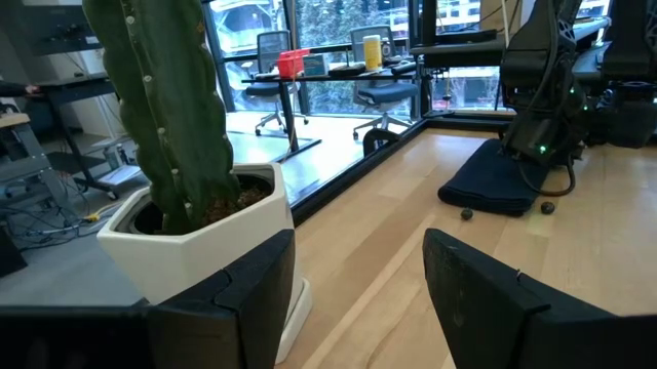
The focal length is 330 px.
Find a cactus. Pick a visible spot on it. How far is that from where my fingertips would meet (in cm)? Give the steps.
Where the fingertips would meet: at (362, 245), depth ≈ 11.0 cm
Cactus: at (149, 31), depth ≈ 19.3 cm
Forward = object depth - fingertip depth = 19.3 - 11.0 = 8.3 cm
Right of the fingertips ≈ -11.7 cm
Down from the fingertips ≈ -11.1 cm
Distance = √(forward² + right² + down²) = √(8.3² + (-11.7)² + (-11.1)²) = 18.1 cm
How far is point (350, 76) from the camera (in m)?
1.888
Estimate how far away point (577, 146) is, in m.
0.497
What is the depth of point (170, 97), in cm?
21.1
